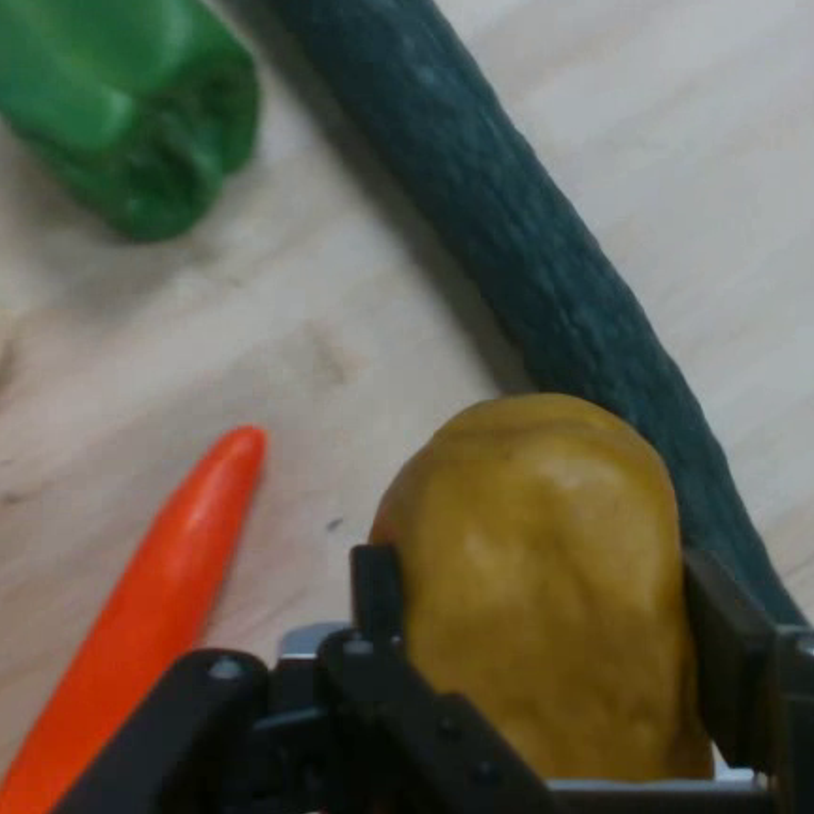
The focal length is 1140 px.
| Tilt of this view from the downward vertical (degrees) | 10 degrees |
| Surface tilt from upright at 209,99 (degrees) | 1 degree |
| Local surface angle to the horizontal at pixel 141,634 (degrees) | 12 degrees |
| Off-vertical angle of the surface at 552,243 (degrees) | 88 degrees |
